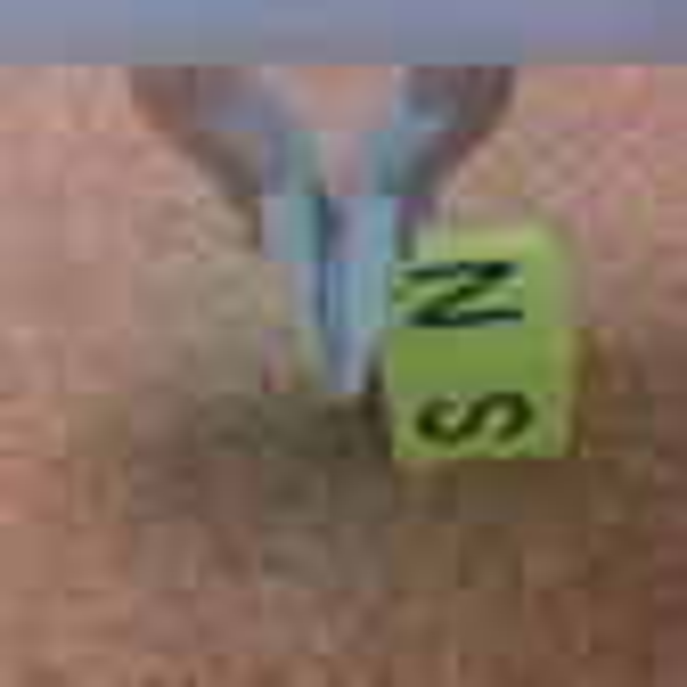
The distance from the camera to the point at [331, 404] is 19.5 cm.
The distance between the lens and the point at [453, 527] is 17.1 cm.
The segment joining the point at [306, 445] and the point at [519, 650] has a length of 6.1 cm.
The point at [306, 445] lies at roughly 18.8 cm from the camera.
